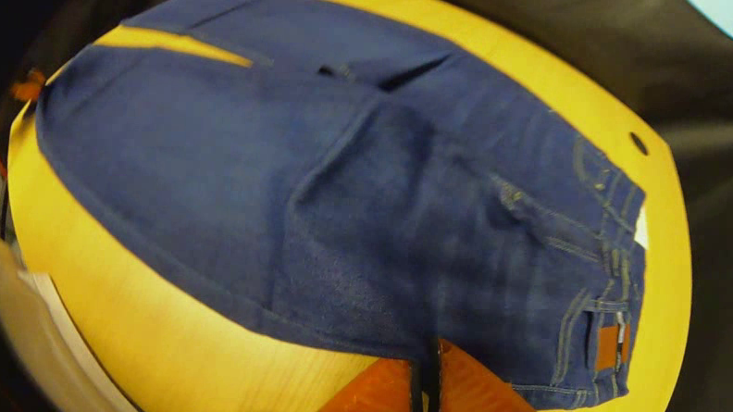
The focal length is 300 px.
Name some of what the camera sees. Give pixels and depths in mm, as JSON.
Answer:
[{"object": "waist", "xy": [617, 287], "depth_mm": 204}]

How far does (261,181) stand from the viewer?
188mm

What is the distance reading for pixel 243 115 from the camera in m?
0.210

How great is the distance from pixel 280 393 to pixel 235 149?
181 mm

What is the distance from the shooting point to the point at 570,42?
1.271 feet

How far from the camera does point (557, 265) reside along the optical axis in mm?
205

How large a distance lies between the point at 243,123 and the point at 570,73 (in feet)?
1.825

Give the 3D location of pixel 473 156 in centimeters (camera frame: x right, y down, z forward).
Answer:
(8.9, -4.9, 23.8)

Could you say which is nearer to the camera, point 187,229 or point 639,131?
point 187,229

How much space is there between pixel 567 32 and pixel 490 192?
0.473 metres

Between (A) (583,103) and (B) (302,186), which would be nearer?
(B) (302,186)

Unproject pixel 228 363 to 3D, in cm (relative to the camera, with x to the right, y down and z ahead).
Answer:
(-9.0, 10.4, 14.3)

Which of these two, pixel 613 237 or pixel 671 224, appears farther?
pixel 671 224

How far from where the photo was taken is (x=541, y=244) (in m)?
0.212

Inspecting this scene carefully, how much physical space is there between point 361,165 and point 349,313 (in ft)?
0.363

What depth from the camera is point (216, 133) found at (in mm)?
200

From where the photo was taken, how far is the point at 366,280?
17.1 cm

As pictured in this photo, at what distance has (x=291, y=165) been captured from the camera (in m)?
0.196
